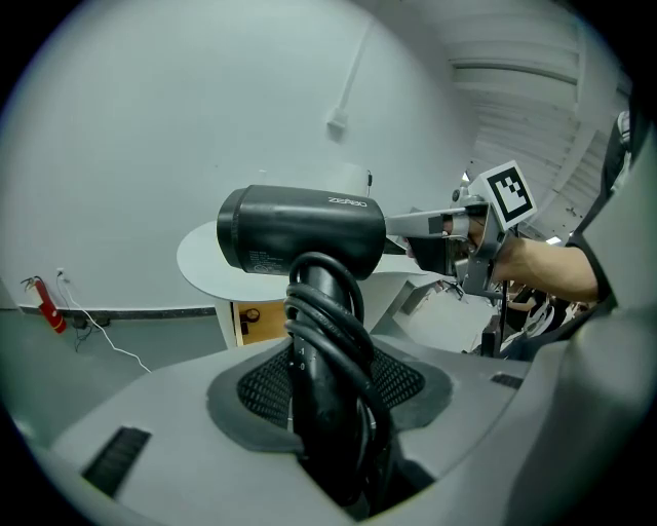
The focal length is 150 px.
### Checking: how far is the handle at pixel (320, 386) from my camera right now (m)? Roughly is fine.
0.08m.

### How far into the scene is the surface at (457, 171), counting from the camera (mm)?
1371mm.

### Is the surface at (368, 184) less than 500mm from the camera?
No.

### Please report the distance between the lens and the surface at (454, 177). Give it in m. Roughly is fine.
1.40m.

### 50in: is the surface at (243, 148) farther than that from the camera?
No.

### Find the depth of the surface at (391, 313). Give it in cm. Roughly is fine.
158cm.

